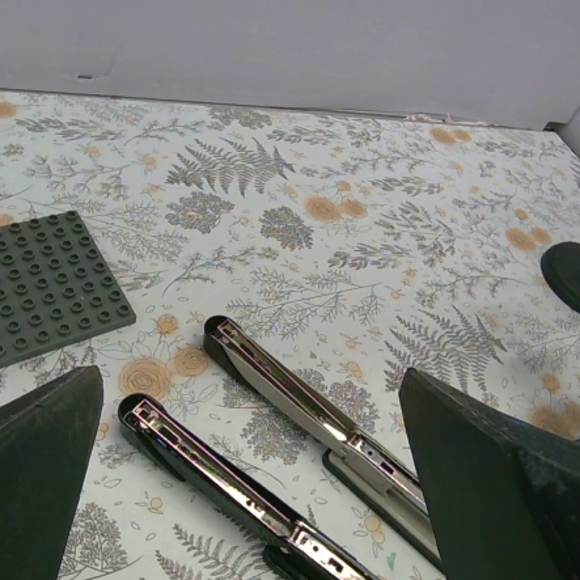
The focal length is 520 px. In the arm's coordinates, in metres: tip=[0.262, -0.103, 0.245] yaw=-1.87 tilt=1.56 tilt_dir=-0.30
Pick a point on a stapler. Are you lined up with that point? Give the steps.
Stapler: pixel (300, 407)
Where the gripper would land, going straight down: (156, 565)
Offset right in the image ≈ 0.089 m
Offset up in the image ≈ 0.108 m
Image right, in the arm's axes = (cos(yaw), sin(yaw)) = (cos(-1.87), sin(-1.87)) = (-0.295, -0.956)
Image up, in the arm's axes = (-sin(yaw), cos(yaw)) = (0.956, -0.295)
Move = offset right × image right + offset up × image up = 0.089 × (-0.295, -0.956) + 0.108 × (0.956, -0.295) = (0.077, -0.117) m
Goal = tip + move = (0.262, -0.103) + (0.077, -0.117) = (0.339, -0.220) m
Distance to move = √(0.077² + (-0.117)²) = 0.140 m
Lined up (within 0.02 m)? 0.140 ≥ 0.02, so no
